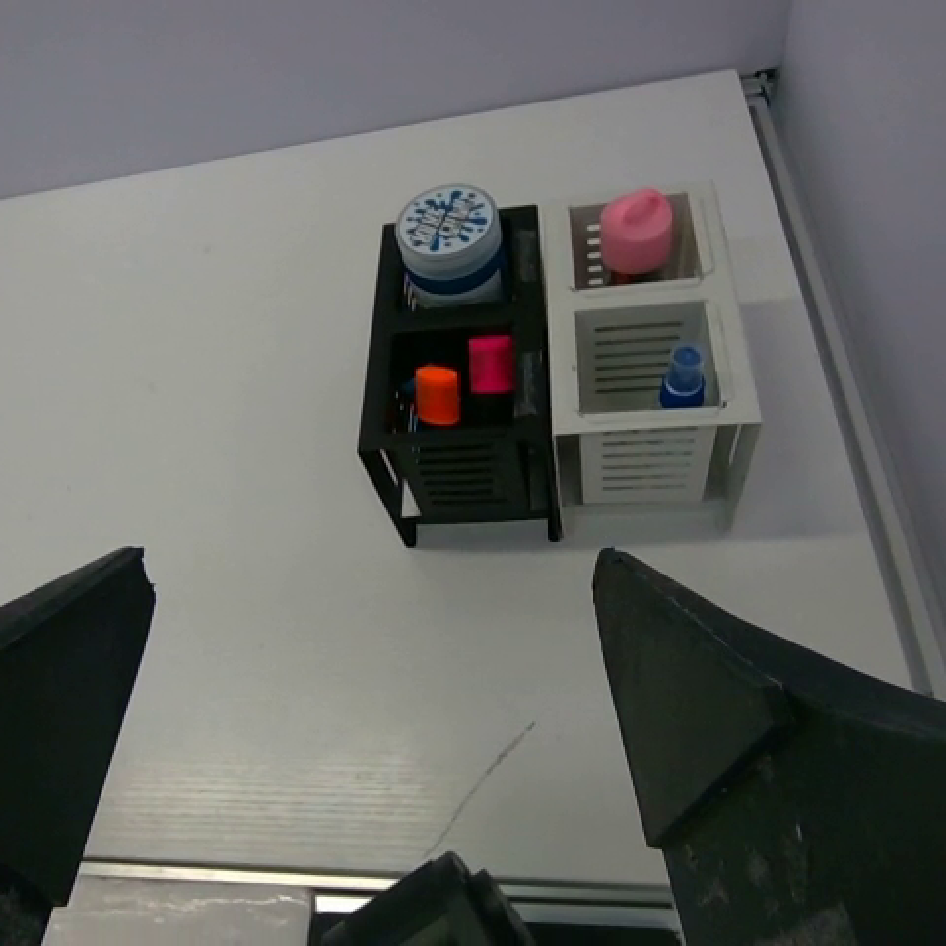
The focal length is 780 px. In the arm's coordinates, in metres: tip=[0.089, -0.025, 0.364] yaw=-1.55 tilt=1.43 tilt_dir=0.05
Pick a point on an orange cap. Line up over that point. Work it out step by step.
Orange cap: at (436, 383)
Spot straight below the gripper: (548, 817)
Gap right in the image ≈ -0.032 m
Gap up in the image ≈ 0.224 m
Image right, in the arm's axes = (cos(yaw), sin(yaw)) = (cos(-1.55), sin(-1.55)) = (0.021, -1.000)
Image up, in the arm's axes = (-sin(yaw), cos(yaw)) = (1.000, 0.021)
Move = gap right × image right + gap up × image up = -0.032 × (0.021, -1.000) + 0.224 × (1.000, 0.021) = (0.223, 0.037) m
New position = tip + move = (0.089, -0.025) + (0.223, 0.037) = (0.312, 0.012) m
Distance to move = √(0.223² + 0.037²) = 0.226 m
Lined up before moving (within 0.02 m)? 0.226 ≥ 0.02, so no
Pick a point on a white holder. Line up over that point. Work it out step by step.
White holder: at (633, 454)
Spot straight below the gripper: (548, 817)
Gap right in the image ≈ 0.073 m
Gap up in the image ≈ 0.173 m
Image right, in the arm's axes = (cos(yaw), sin(yaw)) = (cos(-1.55), sin(-1.55)) = (0.021, -1.000)
Image up, in the arm's axes = (-sin(yaw), cos(yaw)) = (1.000, 0.021)
Move = gap right × image right + gap up × image up = 0.073 × (0.021, -1.000) + 0.173 × (1.000, 0.021) = (0.175, -0.069) m
New position = tip + move = (0.089, -0.025) + (0.175, -0.069) = (0.264, -0.094) m
Distance to move = √(0.175² + (-0.069)²) = 0.188 m
Lined up before moving (within 0.02 m)? 0.188 ≥ 0.02, so no
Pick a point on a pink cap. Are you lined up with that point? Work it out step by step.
Pink cap: at (639, 217)
Spot straight below the gripper: (548, 817)
Gap right in the image ≈ 0.097 m
Gap up in the image ≈ 0.303 m
Image right, in the arm's axes = (cos(yaw), sin(yaw)) = (cos(-1.55), sin(-1.55)) = (0.021, -1.000)
Image up, in the arm's axes = (-sin(yaw), cos(yaw)) = (1.000, 0.021)
Move = gap right × image right + gap up × image up = 0.097 × (0.021, -1.000) + 0.303 × (1.000, 0.021) = (0.305, -0.091) m
New position = tip + move = (0.089, -0.025) + (0.305, -0.091) = (0.394, -0.116) m
Distance to move = √(0.305² + (-0.091)²) = 0.318 m
Lined up (within 0.02 m)? 0.318 ≥ 0.02, so no
